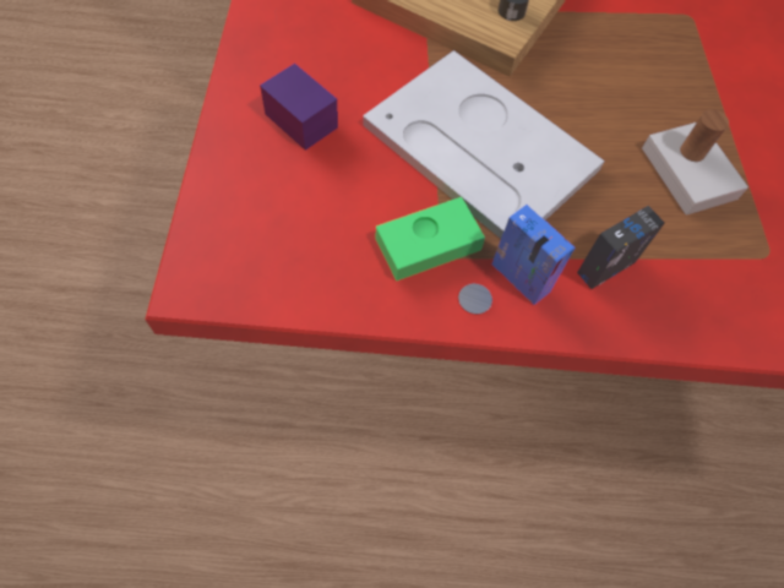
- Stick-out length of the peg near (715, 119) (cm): 3.7
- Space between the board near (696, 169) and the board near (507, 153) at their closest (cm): 4.4
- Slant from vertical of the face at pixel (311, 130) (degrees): 0
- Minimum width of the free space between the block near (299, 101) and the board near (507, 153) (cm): 2.0
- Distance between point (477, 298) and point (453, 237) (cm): 4.7
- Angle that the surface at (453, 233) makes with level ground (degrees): 0
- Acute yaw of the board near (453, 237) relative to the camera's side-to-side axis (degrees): 24
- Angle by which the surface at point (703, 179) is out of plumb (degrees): 90
